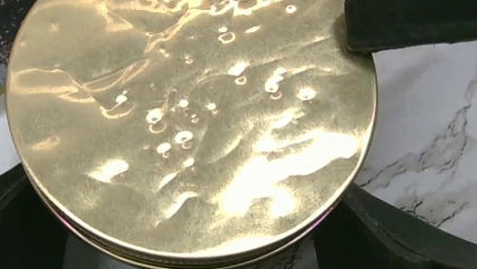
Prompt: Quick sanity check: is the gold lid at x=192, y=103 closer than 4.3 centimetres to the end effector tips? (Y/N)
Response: N.

